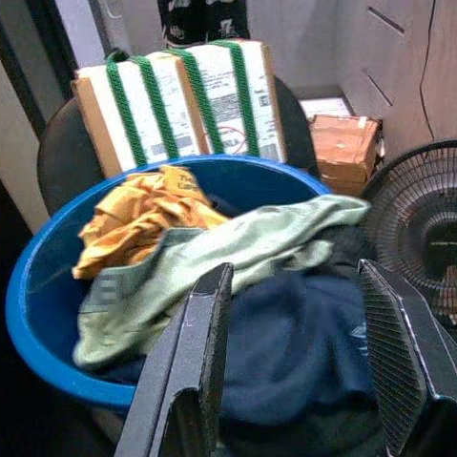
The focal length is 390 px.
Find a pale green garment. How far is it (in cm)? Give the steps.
Position in the image: (226, 252)
Edge pixels: (79, 332), (343, 195)
Apparent span = √((343 - 79)² + (332 - 195)²) = 297 px
Real span ≈ 24.9 cm
Depth = focal length · real span / apparent span = 390 · 24.9 / 297 = 32.7 cm
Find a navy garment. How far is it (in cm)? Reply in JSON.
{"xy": [303, 353], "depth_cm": 22.0}
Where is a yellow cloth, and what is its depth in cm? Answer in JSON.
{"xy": [135, 219], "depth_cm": 40.3}
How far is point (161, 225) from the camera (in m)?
0.389
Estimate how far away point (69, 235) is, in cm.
41.9
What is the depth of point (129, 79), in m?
0.482
